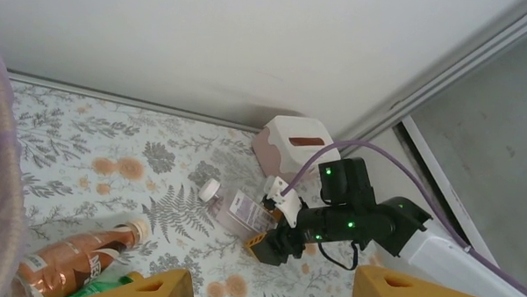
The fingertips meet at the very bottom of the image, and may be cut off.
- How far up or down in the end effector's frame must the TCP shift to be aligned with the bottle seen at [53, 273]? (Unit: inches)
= down by 7.3
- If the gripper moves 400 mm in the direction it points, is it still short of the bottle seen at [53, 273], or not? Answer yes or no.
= No
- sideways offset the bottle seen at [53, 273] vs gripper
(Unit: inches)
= left by 8.7
